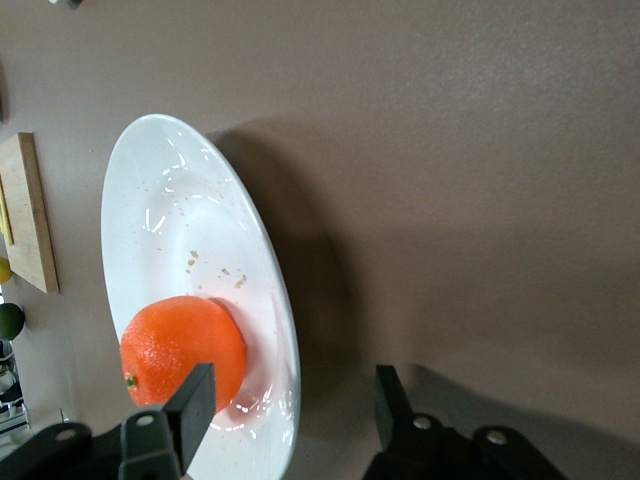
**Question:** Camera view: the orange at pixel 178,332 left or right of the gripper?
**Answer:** My answer: left.

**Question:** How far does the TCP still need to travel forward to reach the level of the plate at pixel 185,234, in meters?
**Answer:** About 0.110m, forward only.

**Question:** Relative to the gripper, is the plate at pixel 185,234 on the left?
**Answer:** yes

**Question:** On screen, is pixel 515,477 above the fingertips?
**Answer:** No.

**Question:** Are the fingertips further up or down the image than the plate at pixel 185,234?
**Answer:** The fingertips are further down in the image.

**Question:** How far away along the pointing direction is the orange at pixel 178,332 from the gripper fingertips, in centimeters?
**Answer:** 4.6cm along the approach axis.

